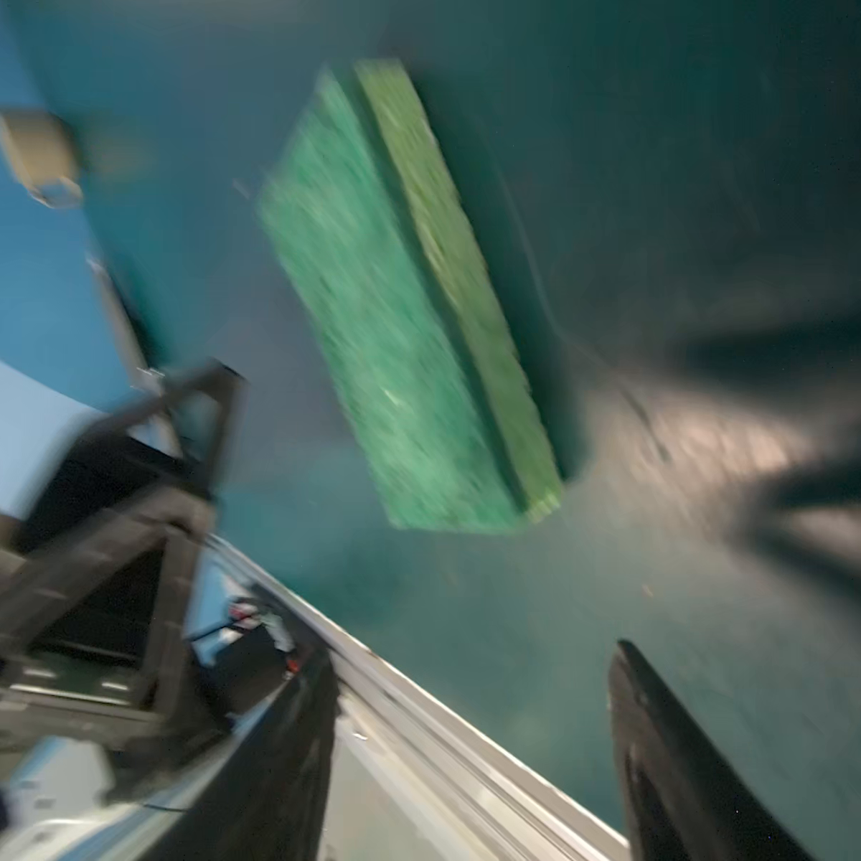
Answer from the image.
Question: Compared with the jaws, is the rectangular dark-green-on-pale-green sponge at pixel [369, 231] on the left or the right? Answer in JSON.
Answer: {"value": "left"}

Question: camera to the rectangular dark-green-on-pale-green sponge at pixel [369, 231] distance pls
Answer in millimeters. Roughly is fine. Answer in JSON.
Answer: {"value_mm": 132}

Question: Find the gripper-frame vertical offset from the pointing axis to the rectangular dark-green-on-pale-green sponge at pixel [369, 231]. Answer in millimeters. Roughly is fine. Answer in JSON. Use signs: + is up.
Answer: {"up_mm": 69}

